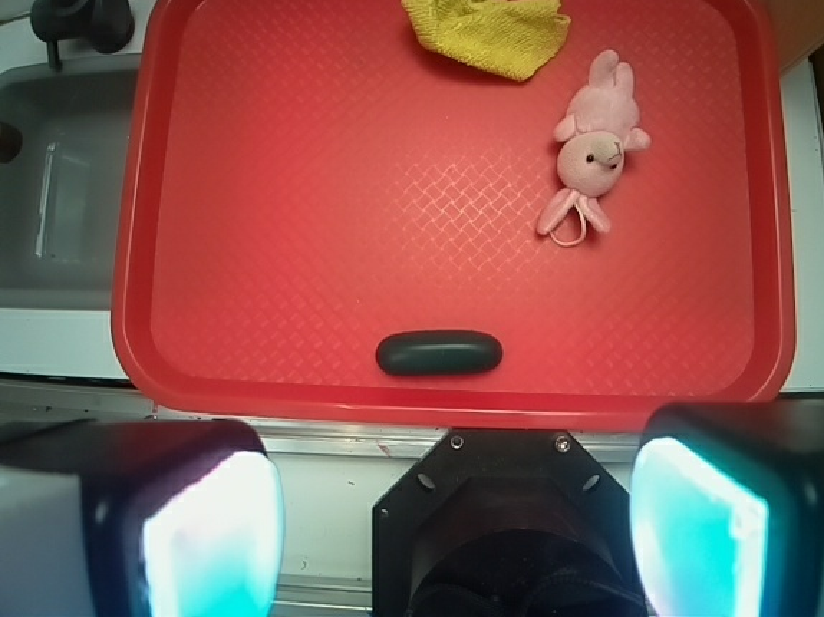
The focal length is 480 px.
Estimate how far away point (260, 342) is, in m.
0.298
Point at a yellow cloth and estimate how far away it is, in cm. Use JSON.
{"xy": [481, 22], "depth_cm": 29.4}
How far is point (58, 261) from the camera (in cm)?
32.9
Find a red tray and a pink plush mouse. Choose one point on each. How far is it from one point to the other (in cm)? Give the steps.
Red tray: at (289, 215), depth: about 30.5 cm
Pink plush mouse: at (592, 144), depth: about 28.4 cm
Difference across the image: about 19.3 cm
Depth difference = 30.5 - 28.4 = 2.1 cm
Distance = sqrt(difference across the image^2 + depth difference^2) = sqrt(19.3^2 + 2.1^2) = 19.4 cm
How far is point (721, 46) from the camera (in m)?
0.315
